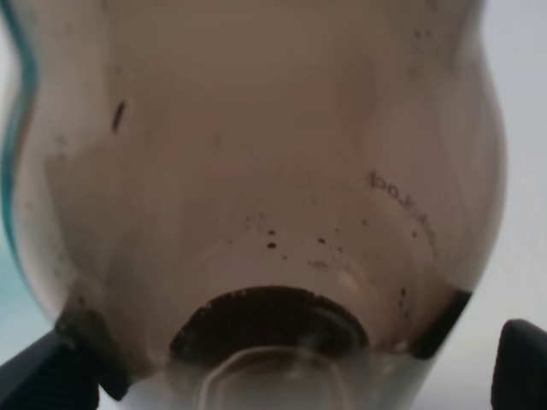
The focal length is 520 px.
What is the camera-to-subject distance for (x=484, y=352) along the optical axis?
22.5 cm

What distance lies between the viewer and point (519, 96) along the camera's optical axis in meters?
0.304

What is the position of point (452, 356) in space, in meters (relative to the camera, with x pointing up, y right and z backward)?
(-0.064, 0.076, -0.225)

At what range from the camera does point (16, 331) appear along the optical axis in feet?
0.765

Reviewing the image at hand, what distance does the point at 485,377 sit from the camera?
0.218m

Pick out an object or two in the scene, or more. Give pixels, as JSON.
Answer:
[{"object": "bottle", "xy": [256, 170]}]

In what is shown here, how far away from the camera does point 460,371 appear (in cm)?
22.0

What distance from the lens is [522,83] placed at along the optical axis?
0.310 m

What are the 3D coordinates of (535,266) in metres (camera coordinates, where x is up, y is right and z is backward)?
(-0.029, 0.124, -0.251)

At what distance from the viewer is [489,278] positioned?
0.247 metres

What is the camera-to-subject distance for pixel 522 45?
0.329 meters

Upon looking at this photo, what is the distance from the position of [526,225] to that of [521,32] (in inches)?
5.76
